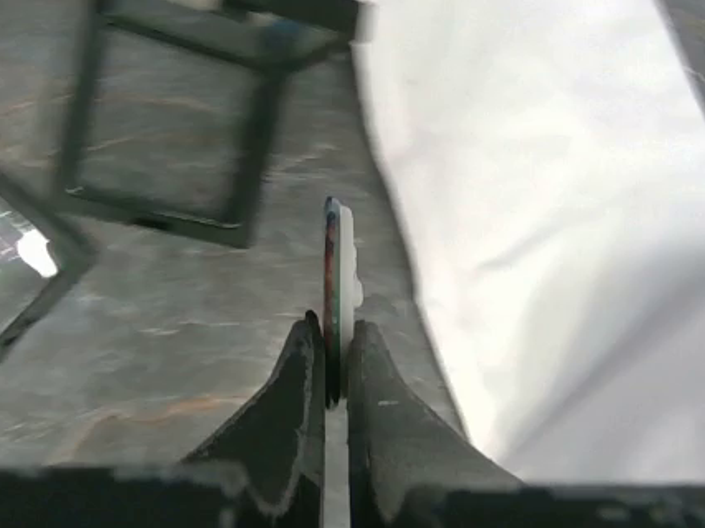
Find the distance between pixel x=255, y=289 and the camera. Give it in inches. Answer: 10.5
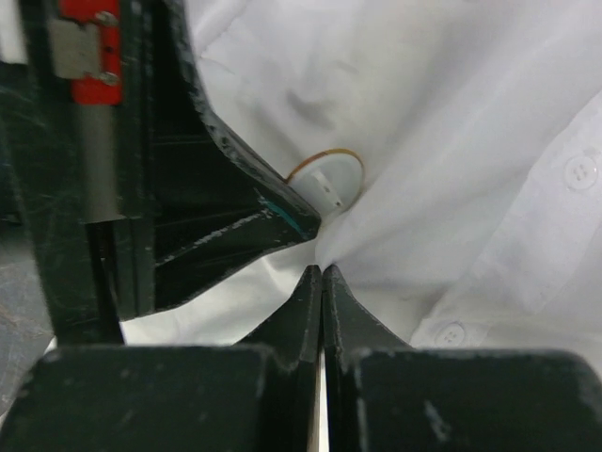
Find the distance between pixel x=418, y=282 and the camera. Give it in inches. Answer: 6.0
